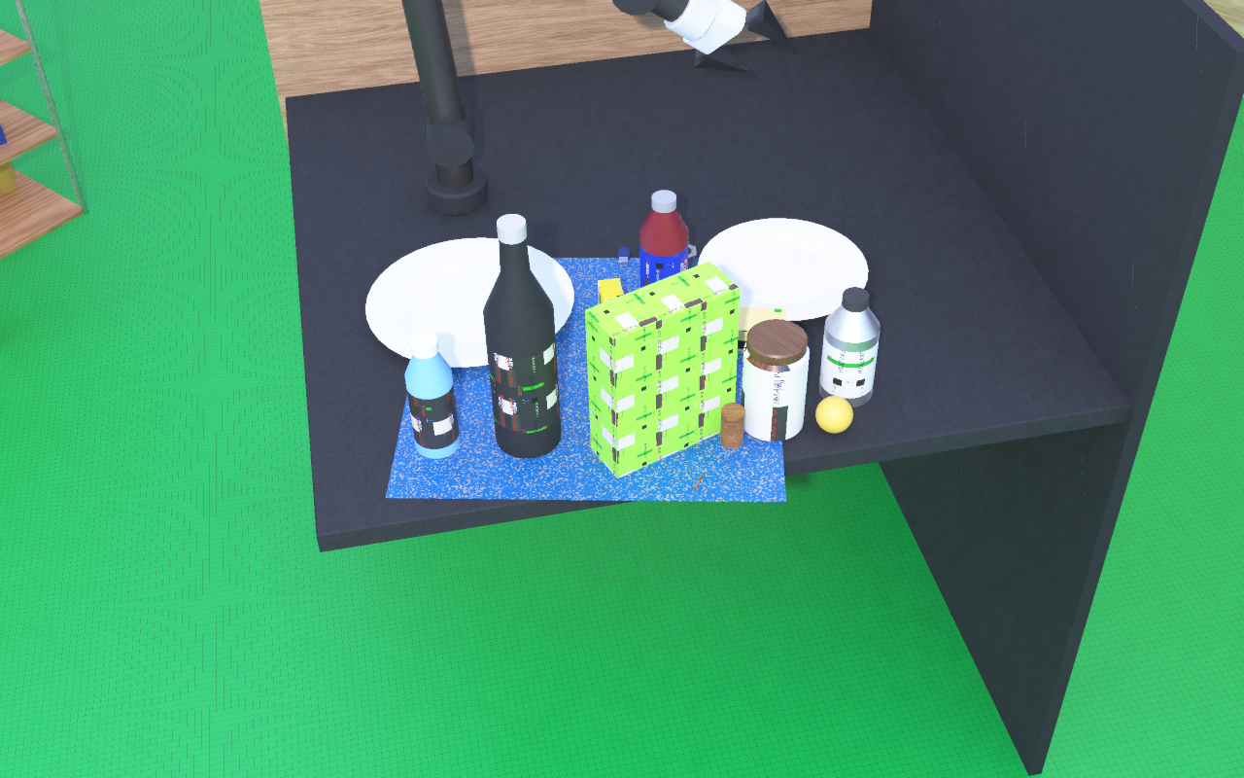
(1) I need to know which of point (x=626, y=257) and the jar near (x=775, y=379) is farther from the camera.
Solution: point (x=626, y=257)
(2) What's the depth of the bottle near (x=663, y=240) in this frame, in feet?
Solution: 5.9
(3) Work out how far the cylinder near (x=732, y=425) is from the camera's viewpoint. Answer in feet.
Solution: 5.5
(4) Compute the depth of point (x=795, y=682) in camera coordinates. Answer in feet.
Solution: 7.8
